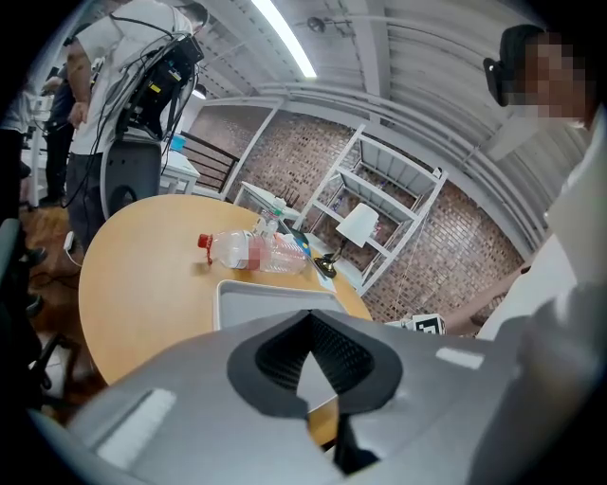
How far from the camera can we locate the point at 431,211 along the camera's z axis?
4.738ft

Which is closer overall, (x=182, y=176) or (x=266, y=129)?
(x=182, y=176)

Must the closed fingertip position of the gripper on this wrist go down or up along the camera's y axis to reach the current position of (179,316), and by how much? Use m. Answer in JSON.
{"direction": "down", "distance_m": 0.070}

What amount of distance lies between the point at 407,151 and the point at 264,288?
234.6cm

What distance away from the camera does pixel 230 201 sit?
2.756 meters

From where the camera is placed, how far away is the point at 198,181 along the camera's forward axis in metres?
2.390

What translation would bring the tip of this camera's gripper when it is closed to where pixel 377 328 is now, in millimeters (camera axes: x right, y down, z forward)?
(36, -1, -36)

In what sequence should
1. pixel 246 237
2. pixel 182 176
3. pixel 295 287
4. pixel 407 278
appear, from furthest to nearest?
1. pixel 407 278
2. pixel 182 176
3. pixel 295 287
4. pixel 246 237

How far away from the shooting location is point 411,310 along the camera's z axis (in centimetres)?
154.1

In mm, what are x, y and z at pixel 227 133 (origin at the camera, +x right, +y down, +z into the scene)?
(-1965, -2735, 2807)

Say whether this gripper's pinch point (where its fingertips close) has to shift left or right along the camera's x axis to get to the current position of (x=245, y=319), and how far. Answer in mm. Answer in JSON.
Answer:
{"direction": "left", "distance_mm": 121}

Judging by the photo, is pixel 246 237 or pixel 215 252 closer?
pixel 215 252

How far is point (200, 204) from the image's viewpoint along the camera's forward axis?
53.1cm

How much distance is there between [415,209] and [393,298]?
1179mm

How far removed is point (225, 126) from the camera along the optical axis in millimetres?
2845

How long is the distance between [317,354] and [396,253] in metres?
1.317

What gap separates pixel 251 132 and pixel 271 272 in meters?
3.391

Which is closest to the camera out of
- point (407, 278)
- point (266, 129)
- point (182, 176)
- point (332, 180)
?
point (182, 176)

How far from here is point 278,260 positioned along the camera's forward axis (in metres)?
0.423

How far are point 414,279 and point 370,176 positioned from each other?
1.483 meters

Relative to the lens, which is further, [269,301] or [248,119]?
[248,119]

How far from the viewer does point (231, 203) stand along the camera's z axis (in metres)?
2.735

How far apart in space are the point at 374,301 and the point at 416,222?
119.9cm

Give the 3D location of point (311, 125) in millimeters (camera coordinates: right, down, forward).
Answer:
(100, -2006, 2060)

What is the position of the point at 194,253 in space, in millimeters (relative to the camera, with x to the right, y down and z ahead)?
(-279, 29, 309)

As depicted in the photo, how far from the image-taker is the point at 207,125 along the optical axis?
3140mm

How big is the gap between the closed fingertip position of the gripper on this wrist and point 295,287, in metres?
0.359
